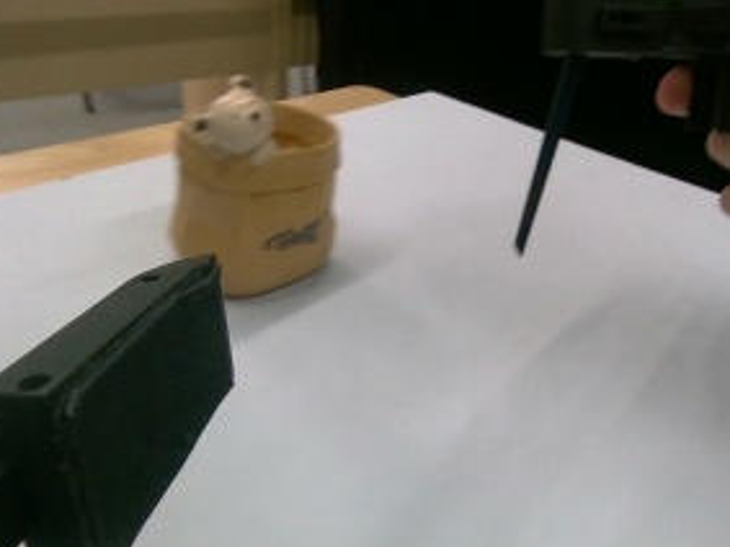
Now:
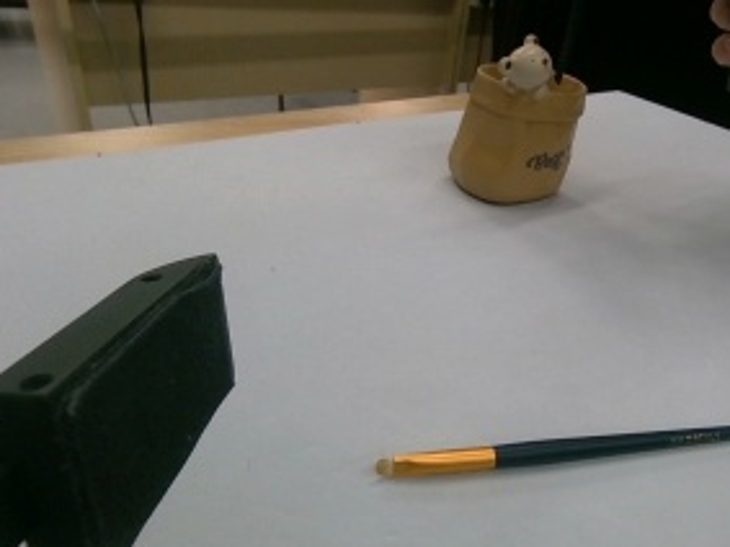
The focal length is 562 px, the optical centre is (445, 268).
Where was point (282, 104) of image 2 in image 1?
[86, 100]
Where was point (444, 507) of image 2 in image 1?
out of view
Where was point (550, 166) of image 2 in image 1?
[302, 241]
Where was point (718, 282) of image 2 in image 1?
[517, 379]
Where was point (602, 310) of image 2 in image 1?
[356, 473]
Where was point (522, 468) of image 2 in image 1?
out of view
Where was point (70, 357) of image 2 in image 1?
on the gripper
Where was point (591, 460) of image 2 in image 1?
out of view
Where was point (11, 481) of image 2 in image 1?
on the gripper
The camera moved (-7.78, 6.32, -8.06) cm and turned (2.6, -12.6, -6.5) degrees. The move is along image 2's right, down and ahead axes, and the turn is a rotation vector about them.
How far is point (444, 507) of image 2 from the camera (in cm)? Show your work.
Match in image 1: out of view, so can't triangulate
Depth by eye ≈ 18.1 cm
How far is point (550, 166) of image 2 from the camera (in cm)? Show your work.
Match in image 1: (302, 241)
Lens distortion: small
Corrected for the turn = (302, 241) rotated by (-2.6, 12.6, 6.5) degrees = (431, 258)
Shift in x = 431 - 550 = -119 px
Pixels from centre = 431 - 445 = -14 px
Depth = (focal length × move right - pixels from centre × move ahead) / shift = (562 × (-7.78) - (-14) × (-8.06)) / (-119) = (-4372.36 - 112.84) / (-119) = -4485.2 / (-119) = 37.7 cm
